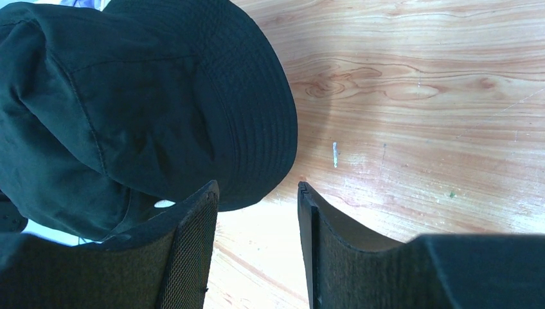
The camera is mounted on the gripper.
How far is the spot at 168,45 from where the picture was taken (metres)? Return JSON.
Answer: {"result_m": 0.188}
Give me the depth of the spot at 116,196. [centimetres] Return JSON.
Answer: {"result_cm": 17.2}
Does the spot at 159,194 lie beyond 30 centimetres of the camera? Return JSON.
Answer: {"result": false}
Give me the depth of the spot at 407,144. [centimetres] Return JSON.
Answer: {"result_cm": 24.2}
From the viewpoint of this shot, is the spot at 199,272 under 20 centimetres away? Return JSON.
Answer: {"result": true}
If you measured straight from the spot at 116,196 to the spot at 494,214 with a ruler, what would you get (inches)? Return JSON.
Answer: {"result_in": 10.5}
